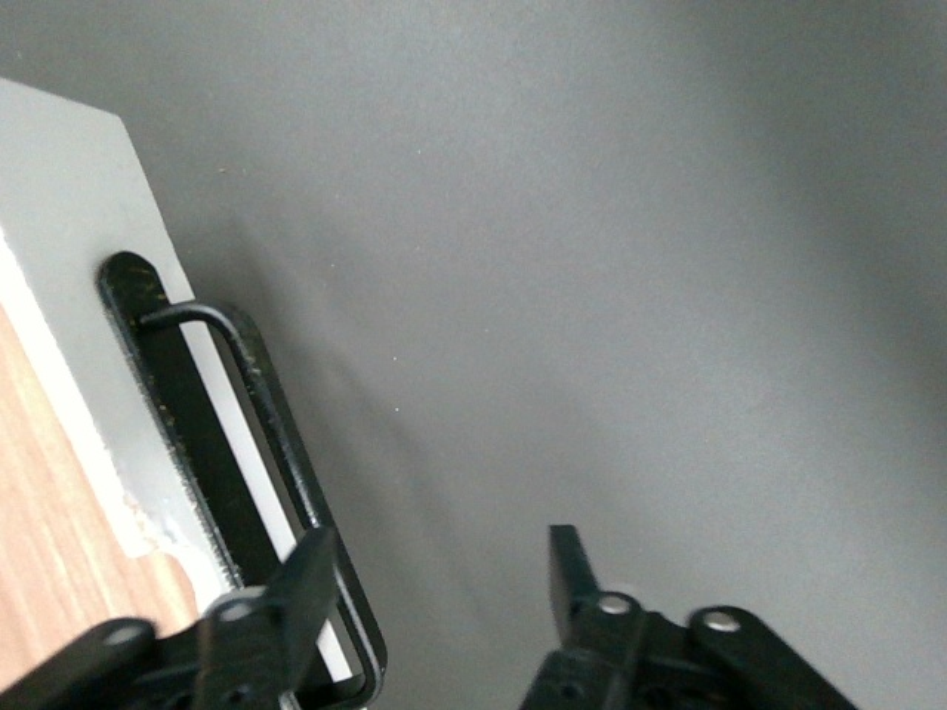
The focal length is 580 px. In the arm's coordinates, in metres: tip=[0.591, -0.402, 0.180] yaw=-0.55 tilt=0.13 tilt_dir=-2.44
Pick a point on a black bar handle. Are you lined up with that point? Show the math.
Black bar handle: pixel (265, 429)
Where the gripper would land: (473, 398)
Offset right in the picture ≈ -0.063 m
Offset up in the picture ≈ 0.033 m (measured in the arm's xy plane; from this camera angle, the point appears below the landing spot)
Picture right, in the arm's axes = (cos(yaw), sin(yaw)) = (cos(-0.55), sin(-0.55)) = (0.853, -0.523)
Picture up, in the arm's axes = (-sin(yaw), cos(yaw)) = (0.523, 0.853)
Move = offset right * picture right + offset up * picture up = -0.063 * (0.853, -0.523) + 0.033 * (0.523, 0.853) = (-0.036, 0.061) m
Goal = tip + move = (0.591, -0.402) + (-0.036, 0.061) = (0.555, -0.341) m
Distance to move = sqrt((-0.036)^2 + 0.061^2) = 0.071 m
Lined up (within 0.02 m)? 0.071 >= 0.02, so no
